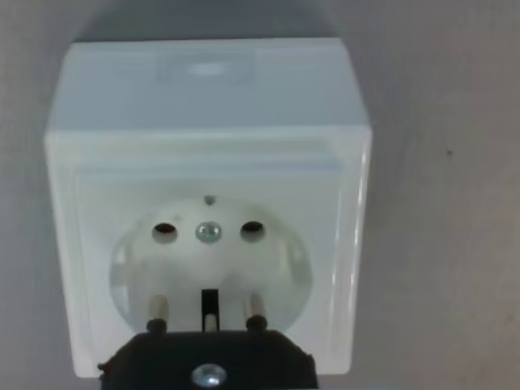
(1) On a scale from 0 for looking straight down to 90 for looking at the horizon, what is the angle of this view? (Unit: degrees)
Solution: 31
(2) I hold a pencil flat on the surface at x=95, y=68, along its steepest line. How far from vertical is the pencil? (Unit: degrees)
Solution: 1
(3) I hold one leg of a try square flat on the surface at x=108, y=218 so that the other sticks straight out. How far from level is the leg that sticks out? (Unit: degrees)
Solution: 88
